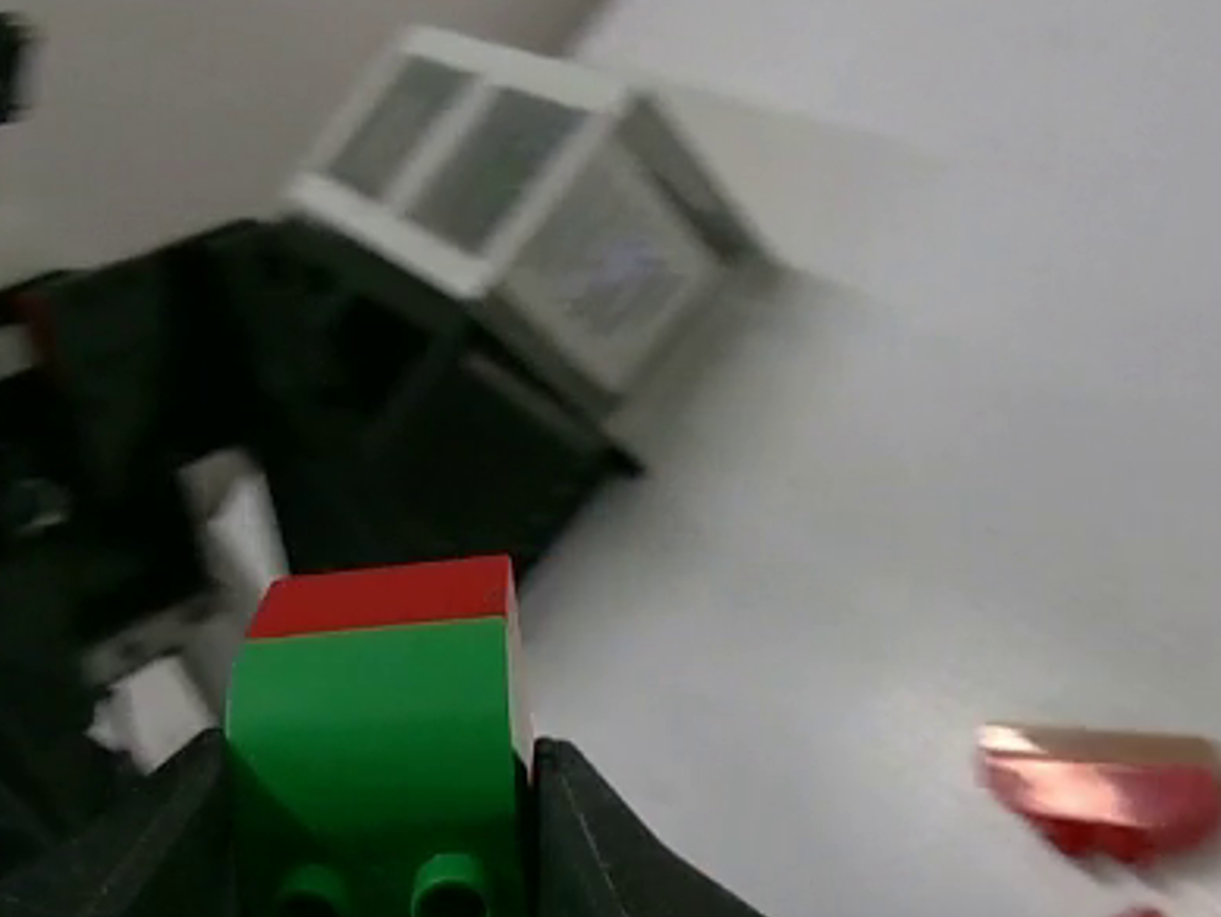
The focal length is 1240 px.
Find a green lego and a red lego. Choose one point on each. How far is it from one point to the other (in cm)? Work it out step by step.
Green lego: at (384, 818), depth: about 13.2 cm
Red lego: at (384, 601), depth: about 15.0 cm
Gap across the image: about 2.3 cm
Depth gap = 15.0 - 13.2 = 1.8 cm
Total distance = sqrt(gap across the image^2 + depth gap^2) = sqrt(2.3^2 + 1.8^2) = 2.9 cm
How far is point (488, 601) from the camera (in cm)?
14.8
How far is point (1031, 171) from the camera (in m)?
0.49
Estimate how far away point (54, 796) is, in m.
0.23
